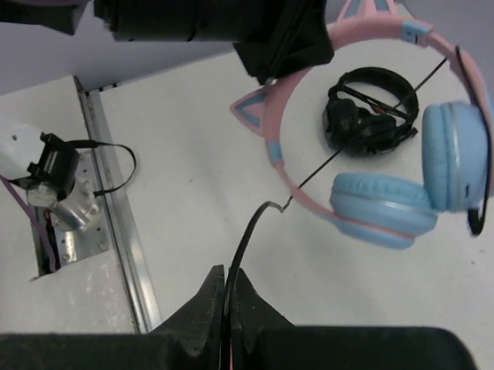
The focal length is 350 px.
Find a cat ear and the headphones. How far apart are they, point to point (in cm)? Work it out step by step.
Cat ear: at (249, 108), depth ≈ 37.4 cm
Headphones: at (357, 132), depth ≈ 57.1 cm
Offset across the image ≈ 19.2 cm
Depth offset = 57.1 - 37.4 = 19.7 cm
Distance = √(offset across the image² + depth offset²) = √(19.2² + 19.7²) = 27.5 cm
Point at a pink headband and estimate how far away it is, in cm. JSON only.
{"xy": [363, 21], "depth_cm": 29.7}
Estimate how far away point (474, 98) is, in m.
0.265
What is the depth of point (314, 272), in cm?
55.1
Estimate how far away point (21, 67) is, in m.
0.659
